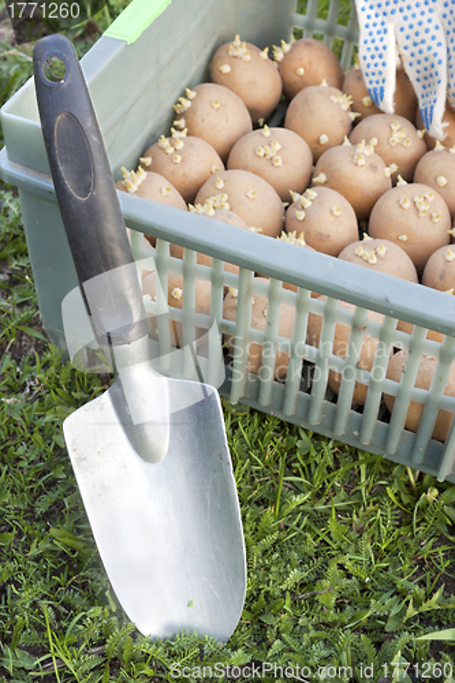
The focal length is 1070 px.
object width the trowel handle grip at x=88, y=193 = 1.1 inches
the garden trowel at x=144, y=407 width (real) = 3.0 inches
the garden trowel at x=144, y=407 long side = 12.6 inches
